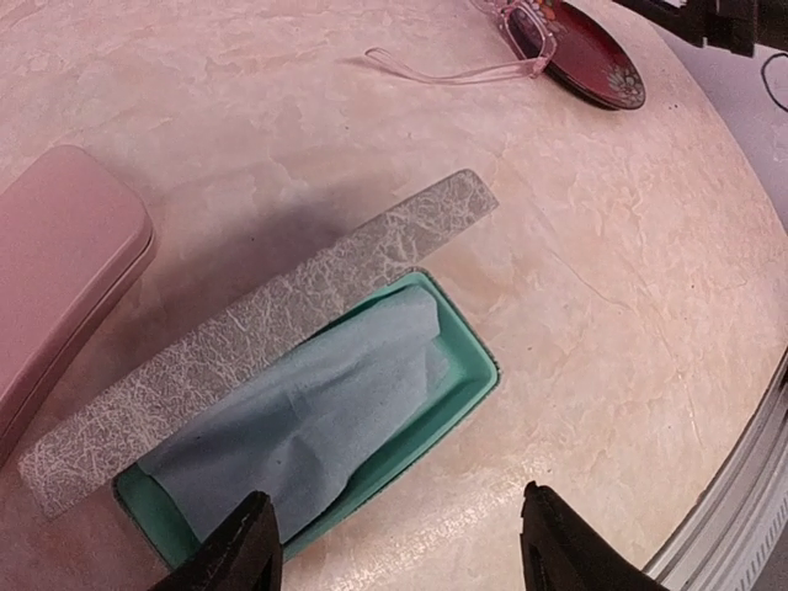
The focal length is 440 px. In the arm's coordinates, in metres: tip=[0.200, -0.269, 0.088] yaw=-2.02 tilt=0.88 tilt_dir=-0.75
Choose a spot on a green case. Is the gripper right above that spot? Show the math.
Green case: pixel (472, 376)
Going straight down, the gripper lands at: (336, 490)
Error right in the image ~ 0.062 m
Error up in the image ~ 0.050 m
Image right, in the arm's axes = (cos(yaw), sin(yaw)) = (cos(-2.02), sin(-2.02)) = (-0.434, -0.901)
Image up, in the arm's axes = (-sin(yaw), cos(yaw)) = (0.901, -0.434)
Move = error right * image right + error up * image up = 0.062 * (-0.434, -0.901) + 0.050 * (0.901, -0.434) = (0.018, -0.078) m
Goal = tip + move = (0.200, -0.269) + (0.018, -0.078) = (0.218, -0.347) m
Distance to move = sqrt(0.018**2 + (-0.078)**2) = 0.080 m
Lined up (within 0.02 m)? 0.080 >= 0.02, so no
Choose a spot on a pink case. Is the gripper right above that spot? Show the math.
Pink case: pixel (75, 227)
Going straight down, the gripper lands at: (336, 490)
Error right in the image ~ -0.112 m
Error up in the image ~ 0.090 m
Image right, in the arm's axes = (cos(yaw), sin(yaw)) = (cos(-2.02), sin(-2.02)) = (-0.434, -0.901)
Image up, in the arm's axes = (-sin(yaw), cos(yaw)) = (0.901, -0.434)
Move = error right * image right + error up * image up = -0.112 * (-0.434, -0.901) + 0.090 * (0.901, -0.434) = (0.130, 0.062) m
Goal = tip + move = (0.200, -0.269) + (0.130, 0.062) = (0.330, -0.207) m
Distance to move = sqrt(0.130**2 + 0.062**2) = 0.144 m
Lined up (within 0.02 m)? 0.144 >= 0.02, so no
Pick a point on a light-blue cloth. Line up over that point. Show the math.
Light-blue cloth: pixel (288, 437)
Going straight down, the gripper lands at: (336, 490)
Error right in the image ~ -0.019 m
Error up in the image ~ 0.022 m
Image right, in the arm's axes = (cos(yaw), sin(yaw)) = (cos(-2.02), sin(-2.02)) = (-0.434, -0.901)
Image up, in the arm's axes = (-sin(yaw), cos(yaw)) = (0.901, -0.434)
Move = error right * image right + error up * image up = -0.019 * (-0.434, -0.901) + 0.022 * (0.901, -0.434) = (0.028, 0.008) m
Goal = tip + move = (0.200, -0.269) + (0.028, 0.008) = (0.228, -0.261) m
Distance to move = sqrt(0.028**2 + 0.008**2) = 0.029 m
Lined up already (within 0.02 m)? 0.029 >= 0.02, so no
